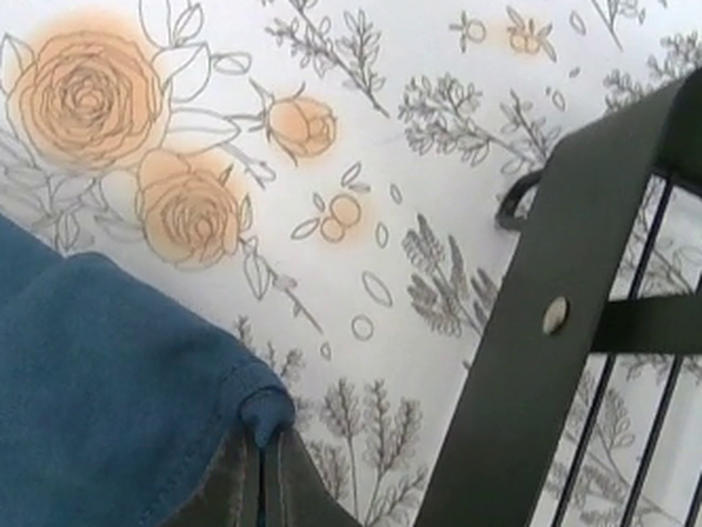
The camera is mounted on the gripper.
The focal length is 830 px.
(1) Quick one: depth of pixel [135, 85]?
A. 103 mm
B. 223 mm
Solution: B
(2) Please estimate how far pixel [644, 523] lies from pixel [51, 422].
A. 166 mm
B. 315 mm
Solution: A
(3) Camera-to-pixel [173, 5] range?
A. 737 mm
B. 228 mm
C. 127 mm
D. 410 mm
Solution: B
(4) From this vantage point, how far off is pixel [150, 251]?
A. 217 mm
B. 104 mm
Solution: A
(5) Between pixel [173, 5] and pixel [563, 247], what's the distance?
A. 79 mm
B. 122 mm
Solution: B
(6) What's the z-distance of pixel [644, 523] from the camera?
A. 232 mm
B. 468 mm
Solution: A
(7) Which is the far one, pixel [563, 247] or pixel [51, 422]?
A. pixel [51, 422]
B. pixel [563, 247]
Solution: B
(8) From this vantage point, how far off is pixel [138, 81]?
A. 223 mm
B. 929 mm
C. 455 mm
Solution: A
